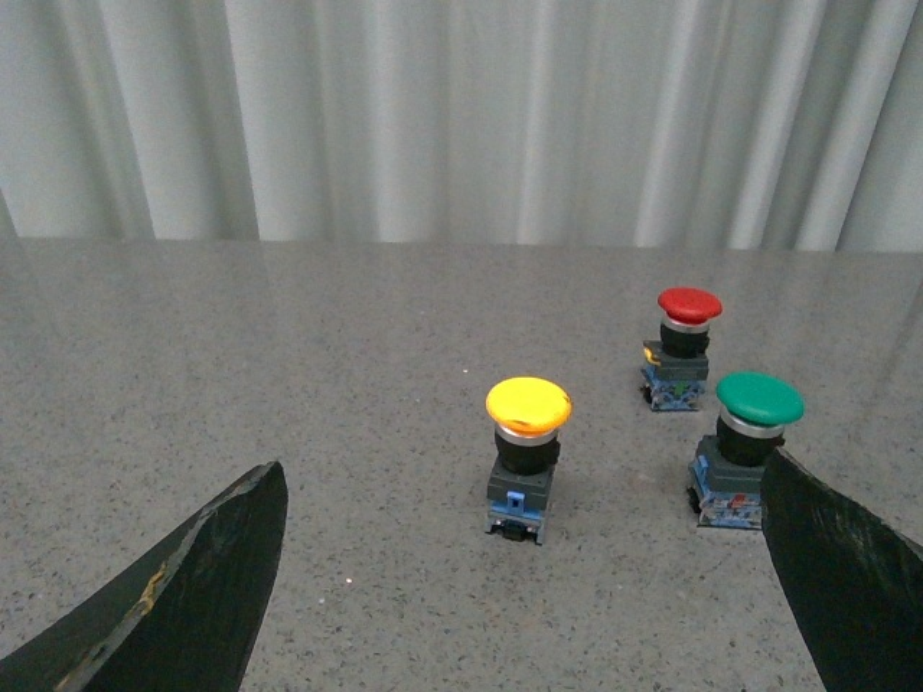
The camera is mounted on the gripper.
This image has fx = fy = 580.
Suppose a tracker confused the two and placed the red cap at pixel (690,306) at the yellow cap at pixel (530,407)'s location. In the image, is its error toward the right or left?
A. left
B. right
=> A
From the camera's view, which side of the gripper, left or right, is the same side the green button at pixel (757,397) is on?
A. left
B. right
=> B
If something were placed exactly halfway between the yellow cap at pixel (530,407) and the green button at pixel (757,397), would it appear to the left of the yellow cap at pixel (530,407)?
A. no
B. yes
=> A
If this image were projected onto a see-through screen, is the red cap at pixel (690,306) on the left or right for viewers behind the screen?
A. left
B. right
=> A
